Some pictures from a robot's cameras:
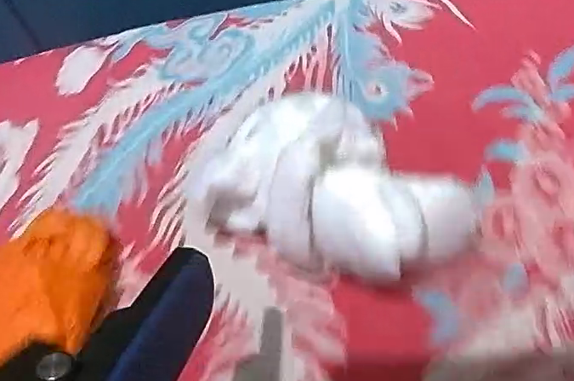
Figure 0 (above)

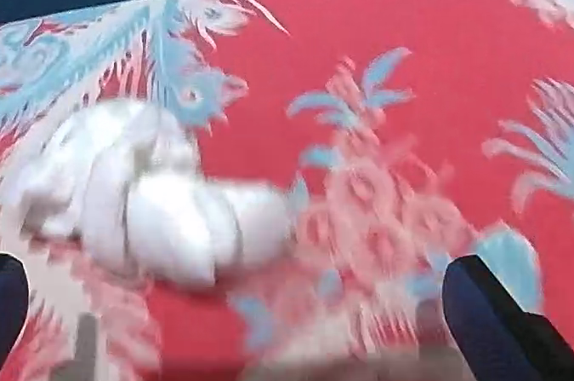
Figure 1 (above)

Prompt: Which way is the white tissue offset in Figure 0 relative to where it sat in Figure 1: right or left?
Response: right

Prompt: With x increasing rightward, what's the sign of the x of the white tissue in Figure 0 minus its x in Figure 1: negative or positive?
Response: positive

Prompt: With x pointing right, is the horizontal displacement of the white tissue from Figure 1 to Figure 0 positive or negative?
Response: positive

